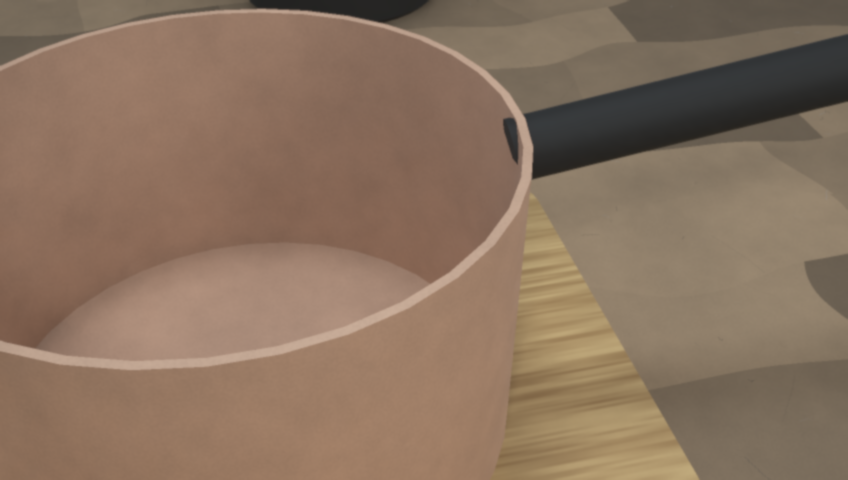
Operator: For my depth test, please say which of the spot at <78, 421> and the spot at <144, 267> is the farther object. Reply in plain English.
Robot: The spot at <144, 267> is the farther one.
Operator: For my depth test, please say which of the spot at <798, 223> and the spot at <112, 103> is the farther object. Reply in plain English.
Robot: The spot at <798, 223> is the farther one.
Operator: For my depth test, please say which of the spot at <547, 187> and the spot at <645, 312> is the farther object. Reply in plain English.
Robot: The spot at <547, 187> is the farther one.
